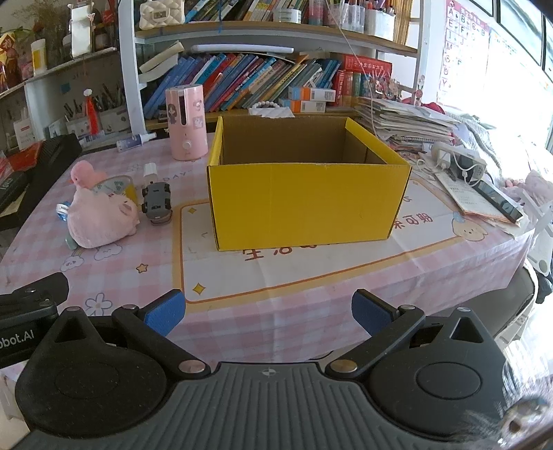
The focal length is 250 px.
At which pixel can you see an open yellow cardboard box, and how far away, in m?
[308,204], 0.290 m

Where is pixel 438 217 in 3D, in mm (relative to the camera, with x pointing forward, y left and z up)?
(392, -309, 21)

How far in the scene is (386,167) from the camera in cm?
26.7

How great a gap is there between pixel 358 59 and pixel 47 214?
102.8 cm

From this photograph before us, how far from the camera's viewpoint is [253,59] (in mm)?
662

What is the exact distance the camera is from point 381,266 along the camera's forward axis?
0.306 meters

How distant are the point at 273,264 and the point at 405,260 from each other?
180 millimetres

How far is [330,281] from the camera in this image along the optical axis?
288 mm

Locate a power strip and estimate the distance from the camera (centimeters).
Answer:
(463,163), 48.9 centimeters

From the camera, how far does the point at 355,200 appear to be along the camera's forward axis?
0.959 ft

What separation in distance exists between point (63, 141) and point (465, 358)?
0.892m

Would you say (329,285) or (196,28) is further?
(196,28)

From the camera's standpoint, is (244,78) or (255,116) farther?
(244,78)

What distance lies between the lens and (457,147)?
0.554 m

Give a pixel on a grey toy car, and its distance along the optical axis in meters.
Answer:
(157, 203), 0.341 meters

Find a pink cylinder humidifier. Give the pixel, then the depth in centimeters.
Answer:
[187, 123], 48.2 centimeters

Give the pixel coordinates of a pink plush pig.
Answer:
[102, 220]

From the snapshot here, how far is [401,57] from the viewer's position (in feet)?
2.811

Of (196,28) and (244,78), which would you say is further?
(244,78)

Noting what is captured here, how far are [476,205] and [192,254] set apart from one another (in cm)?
56.1

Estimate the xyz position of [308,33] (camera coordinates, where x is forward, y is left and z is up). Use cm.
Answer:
(63.3, -13.1, 61.6)

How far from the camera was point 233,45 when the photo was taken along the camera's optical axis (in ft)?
1.948

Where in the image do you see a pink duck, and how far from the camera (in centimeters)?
(83, 173), 36.5 centimeters
